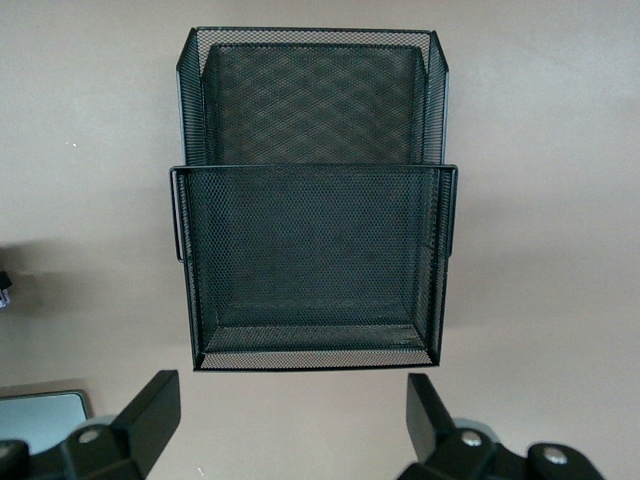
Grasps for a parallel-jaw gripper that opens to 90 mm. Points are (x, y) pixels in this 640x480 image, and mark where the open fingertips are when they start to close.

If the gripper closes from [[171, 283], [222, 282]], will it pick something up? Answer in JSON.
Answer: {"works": true}

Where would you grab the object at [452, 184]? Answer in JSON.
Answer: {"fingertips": [[311, 181], [312, 156]]}

